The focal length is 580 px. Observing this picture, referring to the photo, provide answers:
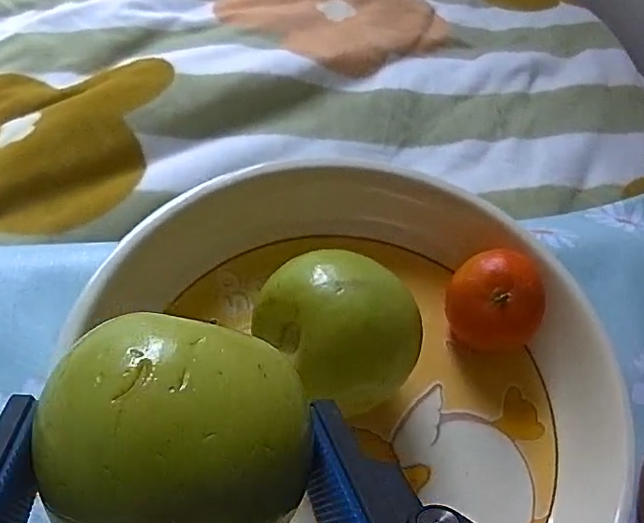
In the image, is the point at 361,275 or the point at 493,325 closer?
the point at 361,275

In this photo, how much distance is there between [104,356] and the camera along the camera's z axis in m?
0.094

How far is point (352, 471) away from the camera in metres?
0.096

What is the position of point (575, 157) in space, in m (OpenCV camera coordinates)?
(0.285, -0.110, 0.589)

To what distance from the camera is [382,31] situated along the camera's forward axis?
0.656m

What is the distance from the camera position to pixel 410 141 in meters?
0.575

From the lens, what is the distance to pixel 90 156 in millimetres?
458

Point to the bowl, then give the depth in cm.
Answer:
[591, 382], 20.2 cm

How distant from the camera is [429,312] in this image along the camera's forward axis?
228 mm

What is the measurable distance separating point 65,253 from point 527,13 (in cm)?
76.8

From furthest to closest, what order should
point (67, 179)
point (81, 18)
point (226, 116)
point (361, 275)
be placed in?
point (81, 18) > point (226, 116) > point (67, 179) > point (361, 275)

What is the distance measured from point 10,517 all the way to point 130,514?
0.069ft

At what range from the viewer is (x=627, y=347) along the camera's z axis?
251 millimetres

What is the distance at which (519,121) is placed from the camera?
614mm

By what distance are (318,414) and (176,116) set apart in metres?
0.434

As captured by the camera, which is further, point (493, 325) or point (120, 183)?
point (120, 183)

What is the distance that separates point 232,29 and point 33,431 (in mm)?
596

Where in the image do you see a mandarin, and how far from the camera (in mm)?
(495,300), 202 mm

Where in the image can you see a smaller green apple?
(343, 326)

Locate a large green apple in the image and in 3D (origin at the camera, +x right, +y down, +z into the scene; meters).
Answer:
[170,453], at (-0.024, 0.031, 0.088)

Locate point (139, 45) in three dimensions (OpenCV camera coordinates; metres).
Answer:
(-0.191, -0.239, 0.578)
